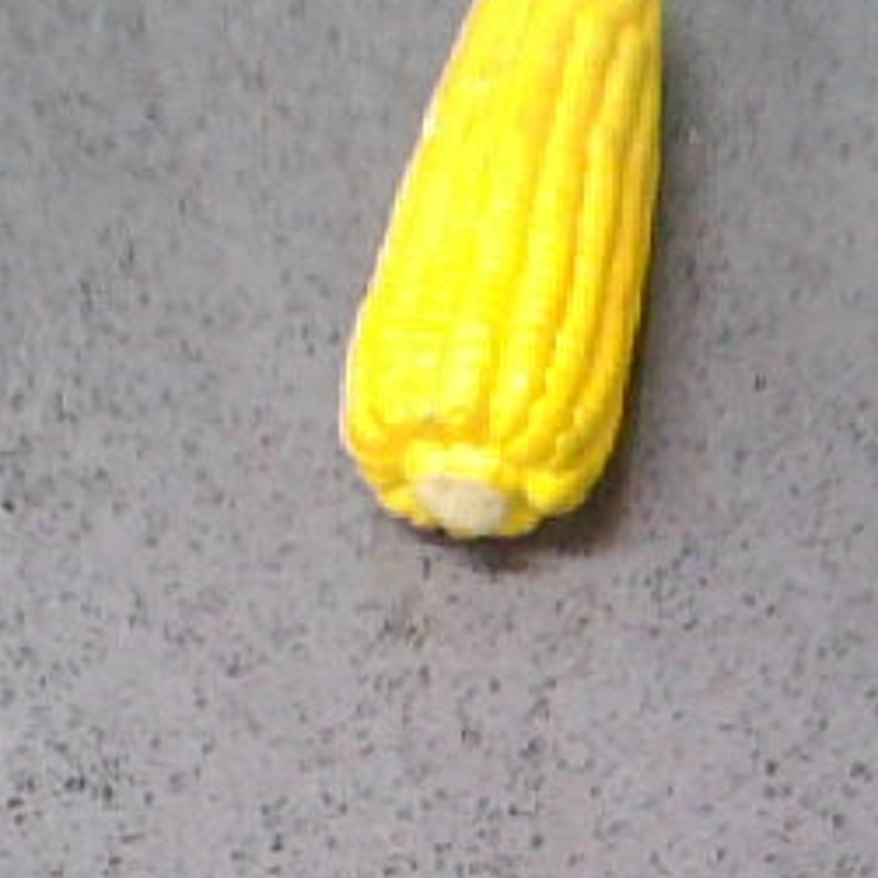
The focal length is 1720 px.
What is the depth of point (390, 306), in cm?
31.1
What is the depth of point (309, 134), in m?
0.398
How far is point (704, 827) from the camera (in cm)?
29.4
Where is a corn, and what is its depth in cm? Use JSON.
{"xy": [487, 358], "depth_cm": 29.7}
